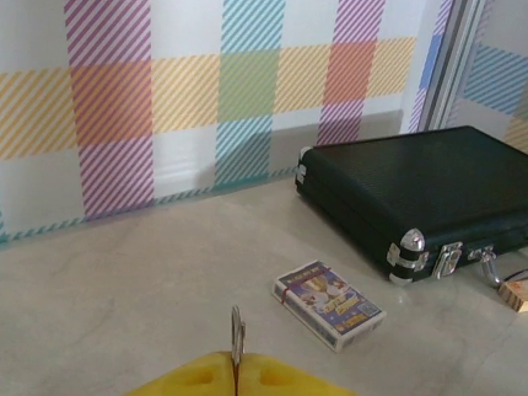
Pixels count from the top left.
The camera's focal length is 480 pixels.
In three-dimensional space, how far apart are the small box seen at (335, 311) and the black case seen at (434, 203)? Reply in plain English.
16.9 cm
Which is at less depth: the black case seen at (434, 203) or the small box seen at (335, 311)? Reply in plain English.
The small box is closest.
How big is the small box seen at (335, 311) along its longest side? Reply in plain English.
close to 8.7 cm
